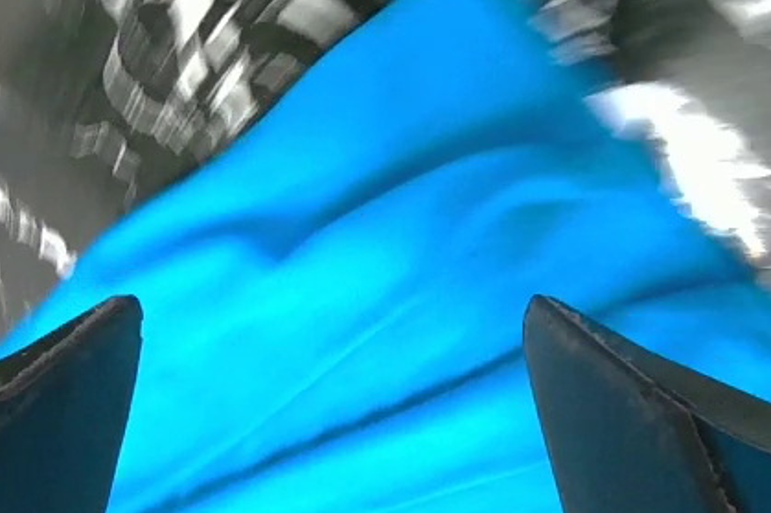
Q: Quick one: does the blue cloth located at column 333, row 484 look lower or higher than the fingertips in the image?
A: lower
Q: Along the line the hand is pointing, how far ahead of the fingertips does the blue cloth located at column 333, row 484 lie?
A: 2.2 centimeters
